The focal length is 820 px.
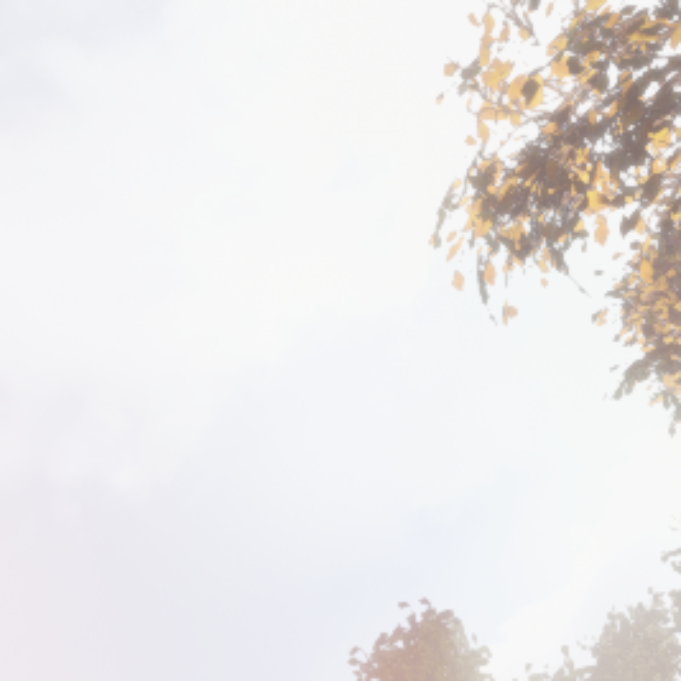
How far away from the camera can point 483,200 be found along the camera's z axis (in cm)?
2641

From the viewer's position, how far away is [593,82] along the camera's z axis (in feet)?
95.7

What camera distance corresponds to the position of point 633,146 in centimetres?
2581

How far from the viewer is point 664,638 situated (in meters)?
55.7

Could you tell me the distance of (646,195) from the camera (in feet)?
96.0

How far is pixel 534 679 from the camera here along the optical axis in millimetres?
51948
